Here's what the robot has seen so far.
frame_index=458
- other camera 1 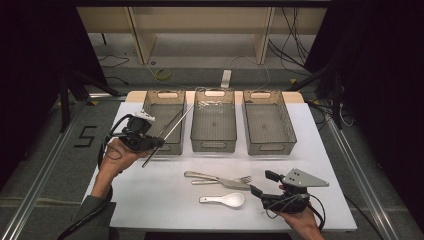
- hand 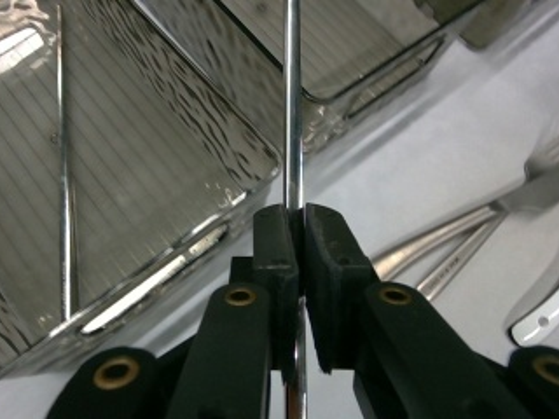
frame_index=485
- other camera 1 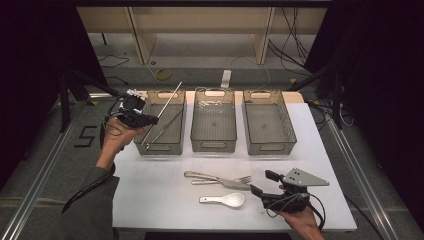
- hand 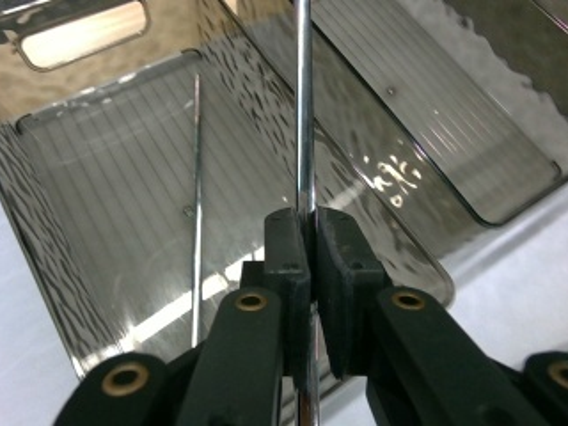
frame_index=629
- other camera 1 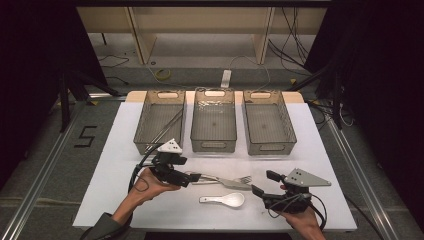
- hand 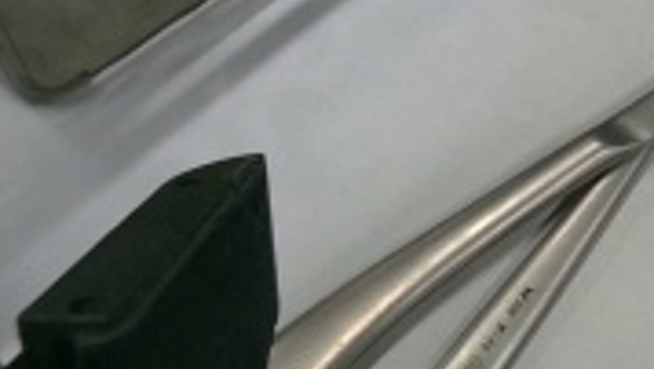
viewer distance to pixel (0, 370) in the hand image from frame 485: 20.8 cm
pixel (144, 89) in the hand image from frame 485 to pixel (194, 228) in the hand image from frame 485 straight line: 12.3 cm
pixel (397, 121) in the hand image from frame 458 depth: 28.9 cm
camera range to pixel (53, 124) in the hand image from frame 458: 25.0 cm
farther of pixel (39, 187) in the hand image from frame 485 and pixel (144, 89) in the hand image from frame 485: pixel (144, 89) in the hand image from frame 485
